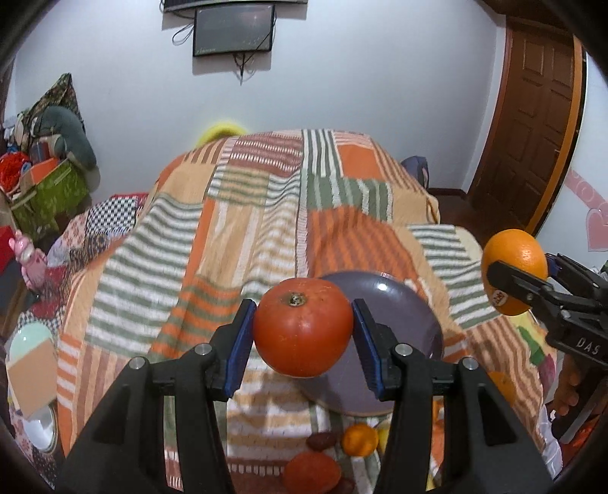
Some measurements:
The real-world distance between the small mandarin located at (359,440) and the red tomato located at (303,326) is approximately 15 cm.
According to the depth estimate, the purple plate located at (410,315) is 26 cm from the camera.
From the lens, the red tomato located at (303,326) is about 9 cm away.
